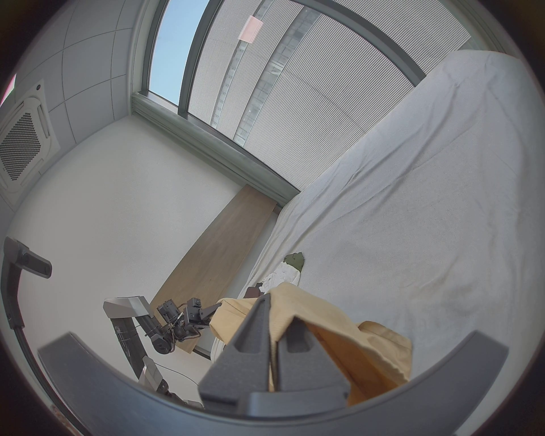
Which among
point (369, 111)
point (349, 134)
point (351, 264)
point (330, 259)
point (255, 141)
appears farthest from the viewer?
point (255, 141)

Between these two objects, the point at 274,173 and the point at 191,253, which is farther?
the point at 274,173

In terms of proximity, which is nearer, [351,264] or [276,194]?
[351,264]

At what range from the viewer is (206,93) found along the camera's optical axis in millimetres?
1108

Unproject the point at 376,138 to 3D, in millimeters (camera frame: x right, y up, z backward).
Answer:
(539, 408, -601)

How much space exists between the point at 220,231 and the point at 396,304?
117.4 cm

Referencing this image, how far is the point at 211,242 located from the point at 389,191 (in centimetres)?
113.0

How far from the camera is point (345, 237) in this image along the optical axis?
437mm

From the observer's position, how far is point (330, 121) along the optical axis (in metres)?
0.94

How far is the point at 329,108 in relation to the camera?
87.9 centimetres

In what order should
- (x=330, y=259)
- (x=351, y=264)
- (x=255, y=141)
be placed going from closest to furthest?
(x=351, y=264) → (x=330, y=259) → (x=255, y=141)

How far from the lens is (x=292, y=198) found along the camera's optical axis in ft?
4.73

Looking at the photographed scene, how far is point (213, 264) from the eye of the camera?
101.6 cm

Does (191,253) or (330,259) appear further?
(191,253)

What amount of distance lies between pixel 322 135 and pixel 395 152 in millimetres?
755

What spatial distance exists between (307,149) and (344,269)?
1090mm

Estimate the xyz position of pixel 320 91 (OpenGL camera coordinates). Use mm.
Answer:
(349, 902, -820)

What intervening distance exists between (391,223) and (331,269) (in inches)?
8.21

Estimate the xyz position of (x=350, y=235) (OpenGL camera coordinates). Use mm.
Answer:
(241, -52, -416)

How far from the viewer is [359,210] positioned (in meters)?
0.45

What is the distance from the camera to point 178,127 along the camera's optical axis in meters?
1.23

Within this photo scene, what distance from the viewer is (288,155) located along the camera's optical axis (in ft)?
4.19

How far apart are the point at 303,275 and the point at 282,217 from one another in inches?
33.23
